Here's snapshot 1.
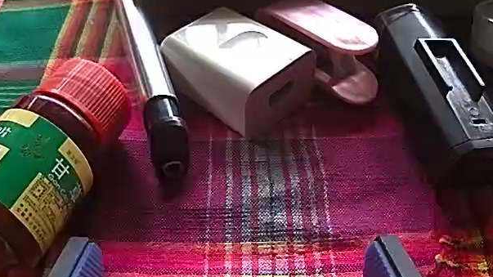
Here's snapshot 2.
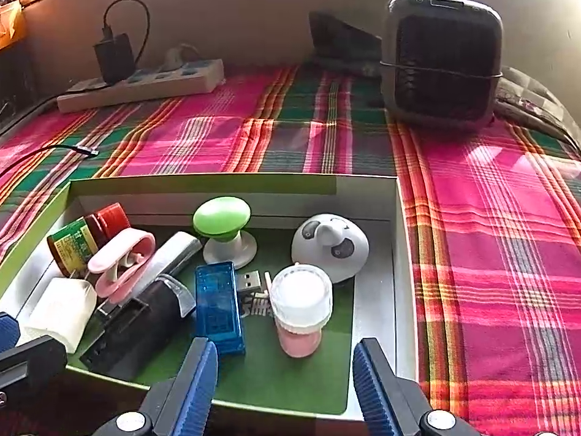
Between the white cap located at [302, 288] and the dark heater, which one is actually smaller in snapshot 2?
The white cap.
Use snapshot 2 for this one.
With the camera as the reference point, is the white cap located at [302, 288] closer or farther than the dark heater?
Closer.
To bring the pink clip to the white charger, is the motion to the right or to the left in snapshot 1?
Left.
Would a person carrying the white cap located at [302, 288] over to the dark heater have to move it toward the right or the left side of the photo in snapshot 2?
Right.
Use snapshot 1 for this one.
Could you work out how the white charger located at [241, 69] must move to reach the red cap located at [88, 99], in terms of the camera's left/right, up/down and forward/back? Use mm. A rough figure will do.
Left by 41 mm, then down by 9 mm, then back by 15 mm.
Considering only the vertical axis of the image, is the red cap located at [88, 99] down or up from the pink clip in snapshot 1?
Down.
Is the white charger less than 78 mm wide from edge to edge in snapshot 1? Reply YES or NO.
YES.
